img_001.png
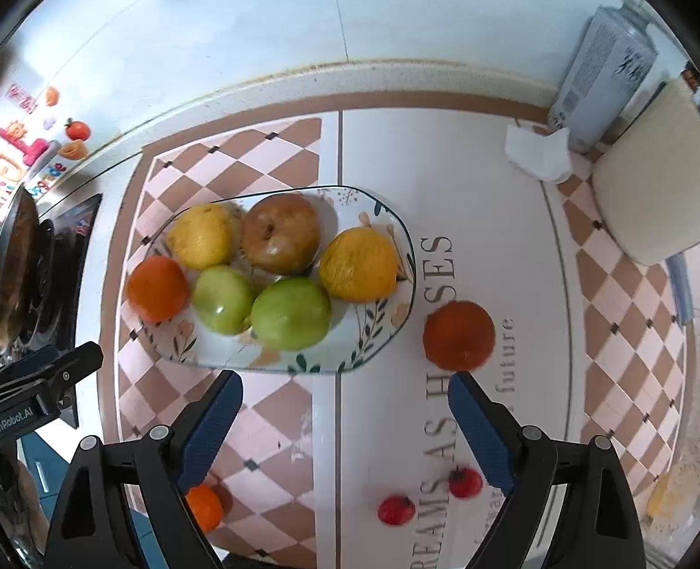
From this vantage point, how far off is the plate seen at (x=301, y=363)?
213 mm.
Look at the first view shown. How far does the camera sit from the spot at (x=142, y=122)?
297 mm.
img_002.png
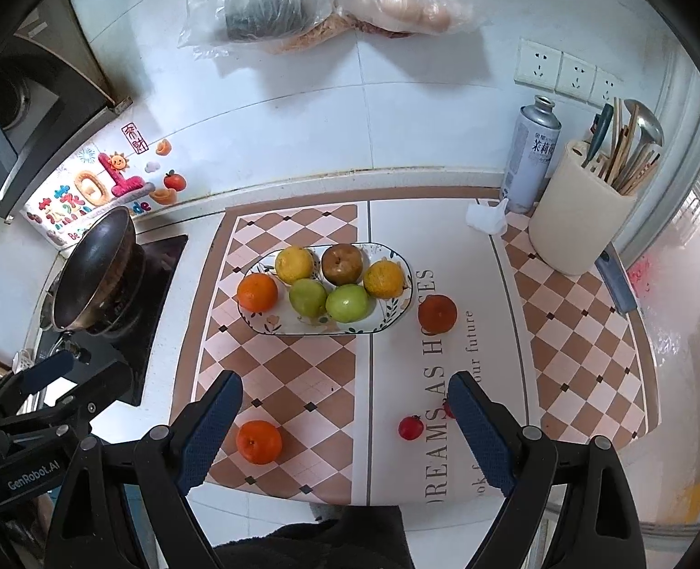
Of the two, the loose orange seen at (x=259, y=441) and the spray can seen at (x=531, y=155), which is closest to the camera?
The loose orange.
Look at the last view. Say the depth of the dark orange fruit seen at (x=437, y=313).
363 mm.
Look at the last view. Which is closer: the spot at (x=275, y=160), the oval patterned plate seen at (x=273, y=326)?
The oval patterned plate seen at (x=273, y=326).
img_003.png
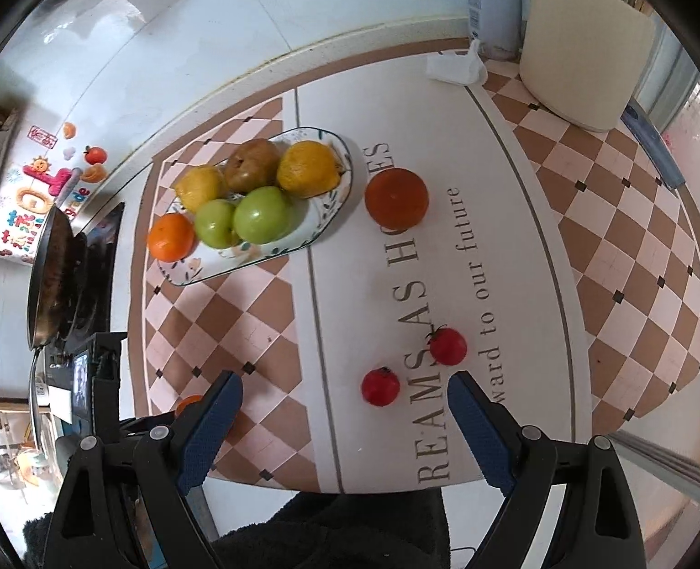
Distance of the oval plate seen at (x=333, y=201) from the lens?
270 mm.
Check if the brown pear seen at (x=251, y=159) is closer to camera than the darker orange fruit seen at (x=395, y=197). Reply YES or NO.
NO.
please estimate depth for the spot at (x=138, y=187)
439 mm.
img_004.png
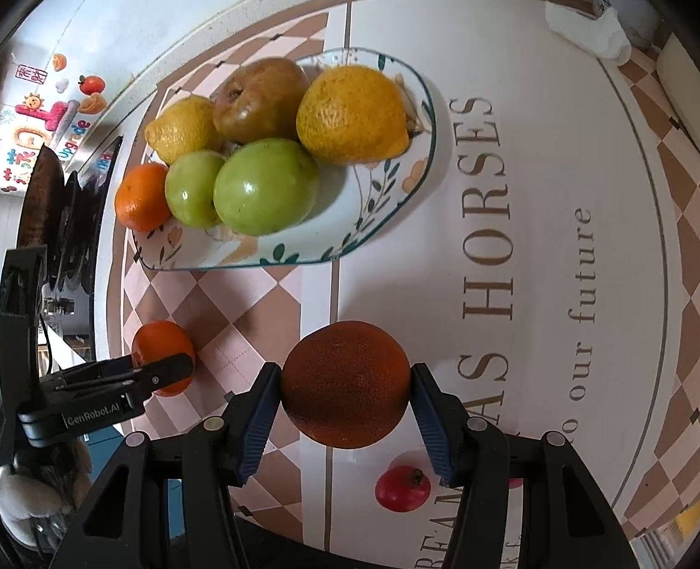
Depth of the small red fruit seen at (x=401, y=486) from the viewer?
125 mm.
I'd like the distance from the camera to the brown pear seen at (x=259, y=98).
126 mm.
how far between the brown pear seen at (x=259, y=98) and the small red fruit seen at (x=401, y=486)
229 mm.
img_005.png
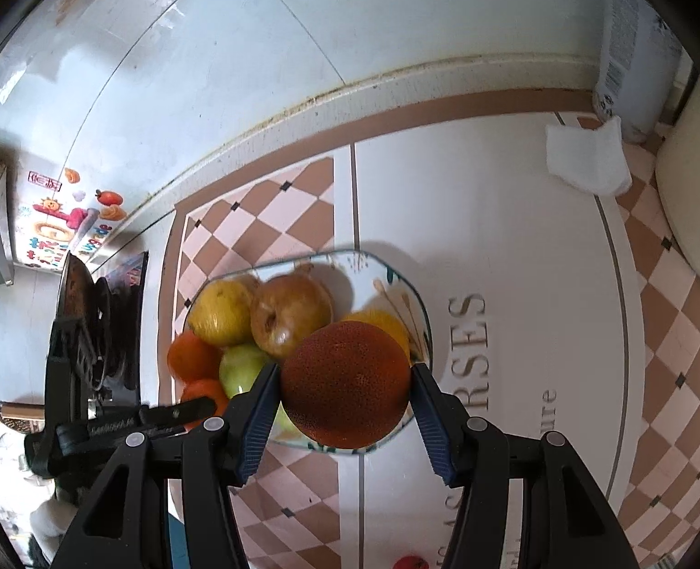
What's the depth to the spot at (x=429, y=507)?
172 mm.
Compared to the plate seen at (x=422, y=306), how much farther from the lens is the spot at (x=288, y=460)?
48 mm.
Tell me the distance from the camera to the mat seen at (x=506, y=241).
198 mm.
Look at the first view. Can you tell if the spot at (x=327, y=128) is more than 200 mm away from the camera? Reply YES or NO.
YES.
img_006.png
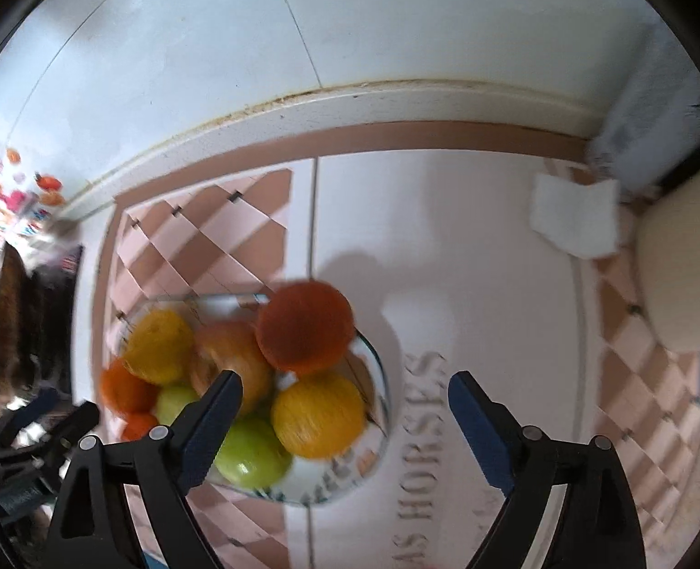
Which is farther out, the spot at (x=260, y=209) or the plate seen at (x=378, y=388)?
The spot at (x=260, y=209).
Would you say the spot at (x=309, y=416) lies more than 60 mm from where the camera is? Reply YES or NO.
YES.
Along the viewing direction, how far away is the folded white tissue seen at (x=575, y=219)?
178 mm.
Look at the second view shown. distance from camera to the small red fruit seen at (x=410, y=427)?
315 mm.
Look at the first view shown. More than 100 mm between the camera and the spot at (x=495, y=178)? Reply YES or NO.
YES.
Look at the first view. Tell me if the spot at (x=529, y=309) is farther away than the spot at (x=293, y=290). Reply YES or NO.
YES.
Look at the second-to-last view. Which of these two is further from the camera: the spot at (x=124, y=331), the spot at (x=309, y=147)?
The spot at (x=124, y=331).
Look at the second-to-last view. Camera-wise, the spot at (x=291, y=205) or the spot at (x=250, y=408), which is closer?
The spot at (x=250, y=408).
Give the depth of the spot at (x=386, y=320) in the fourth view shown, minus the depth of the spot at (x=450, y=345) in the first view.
-25 mm.
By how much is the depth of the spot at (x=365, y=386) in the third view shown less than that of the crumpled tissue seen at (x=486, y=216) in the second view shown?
267 mm.
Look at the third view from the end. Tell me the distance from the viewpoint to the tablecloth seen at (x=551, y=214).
128 mm.
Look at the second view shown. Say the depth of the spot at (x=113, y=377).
106 mm.
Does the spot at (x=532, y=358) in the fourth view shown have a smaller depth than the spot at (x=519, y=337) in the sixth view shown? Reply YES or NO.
YES.
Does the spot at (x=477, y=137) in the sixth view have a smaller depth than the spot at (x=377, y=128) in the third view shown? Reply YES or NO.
YES.
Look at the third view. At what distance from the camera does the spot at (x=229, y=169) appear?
262 mm.
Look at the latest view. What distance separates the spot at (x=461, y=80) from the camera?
187 mm.
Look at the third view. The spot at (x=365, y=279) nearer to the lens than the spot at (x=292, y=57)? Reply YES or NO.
YES.
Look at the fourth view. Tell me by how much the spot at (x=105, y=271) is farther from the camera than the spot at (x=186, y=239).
87 mm.
